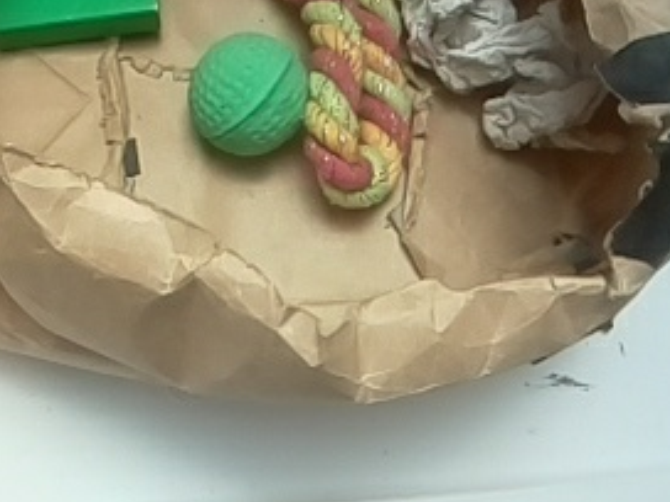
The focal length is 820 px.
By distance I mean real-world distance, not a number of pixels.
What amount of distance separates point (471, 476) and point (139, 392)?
0.397 feet

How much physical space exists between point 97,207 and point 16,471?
136mm

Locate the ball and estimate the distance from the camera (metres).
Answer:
(250,97), 0.275 metres

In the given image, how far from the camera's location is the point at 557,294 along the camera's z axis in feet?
0.696

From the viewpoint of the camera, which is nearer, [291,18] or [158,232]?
[158,232]

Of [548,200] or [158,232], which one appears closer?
[158,232]

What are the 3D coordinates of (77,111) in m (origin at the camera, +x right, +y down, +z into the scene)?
(-0.092, -0.052, 0.295)

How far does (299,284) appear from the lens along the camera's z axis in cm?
29.7

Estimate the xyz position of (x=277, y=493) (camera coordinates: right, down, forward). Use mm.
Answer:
(-18, 84, 279)

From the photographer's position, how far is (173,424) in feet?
0.912

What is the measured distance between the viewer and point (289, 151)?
307mm

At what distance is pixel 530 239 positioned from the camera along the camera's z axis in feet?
1.033

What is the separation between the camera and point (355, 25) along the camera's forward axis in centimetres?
29.5

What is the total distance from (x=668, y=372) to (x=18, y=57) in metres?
0.264

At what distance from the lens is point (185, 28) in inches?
12.26

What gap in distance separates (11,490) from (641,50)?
231mm

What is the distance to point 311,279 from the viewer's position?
0.298 m
